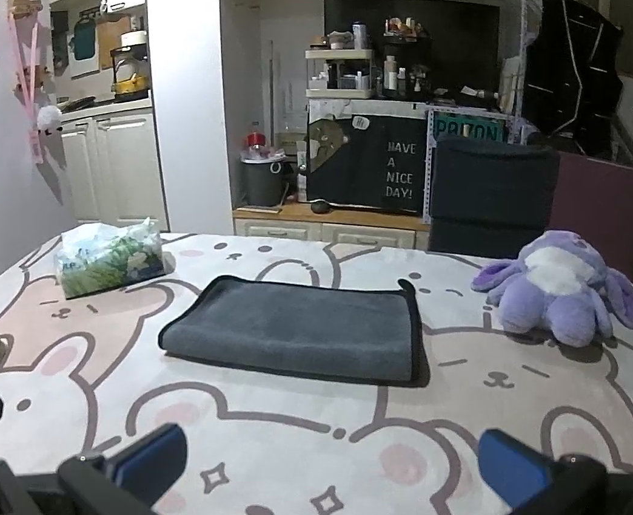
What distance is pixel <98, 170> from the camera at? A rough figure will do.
About 9 feet
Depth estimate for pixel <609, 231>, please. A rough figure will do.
About 6 feet
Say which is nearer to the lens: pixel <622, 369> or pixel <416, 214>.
Pixel <622, 369>
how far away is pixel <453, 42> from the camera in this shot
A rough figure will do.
About 7 feet
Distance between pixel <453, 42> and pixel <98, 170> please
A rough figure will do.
About 7 feet
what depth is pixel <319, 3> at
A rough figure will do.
About 8 feet
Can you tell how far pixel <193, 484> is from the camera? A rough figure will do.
About 1 foot
